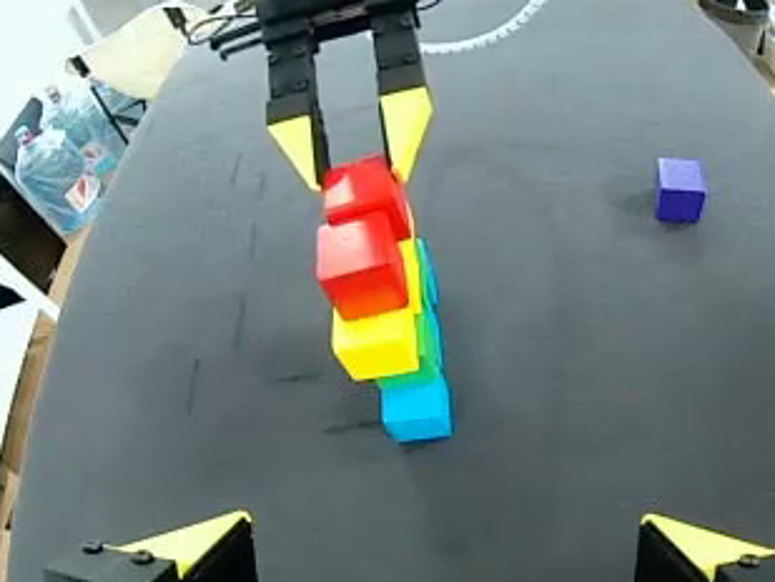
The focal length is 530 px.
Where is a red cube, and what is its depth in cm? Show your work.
Location: (359, 274)
Opposite edges: (349, 221), (370, 314)
Apparent size = sqrt((370 - 349)^2 + (314 - 221)^2) = 95 px
True size: about 3.9 cm
Depth = focal length * true size / apparent size = 530 * 3.9 / 95 = 21.8 cm
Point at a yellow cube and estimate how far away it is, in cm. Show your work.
Location: (377, 344)
Opposite edges: (332, 346), (417, 343)
Apparent size = sqrt((417 - 332)^2 + (346 - 343)^2) = 85 px
True size: about 3.5 cm
Depth = focal length * true size / apparent size = 530 * 3.5 / 85 = 21.8 cm
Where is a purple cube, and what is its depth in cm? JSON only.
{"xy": [683, 191], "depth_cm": 30.4}
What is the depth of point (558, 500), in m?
0.26
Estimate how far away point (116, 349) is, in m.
0.36
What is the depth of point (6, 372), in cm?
122.8
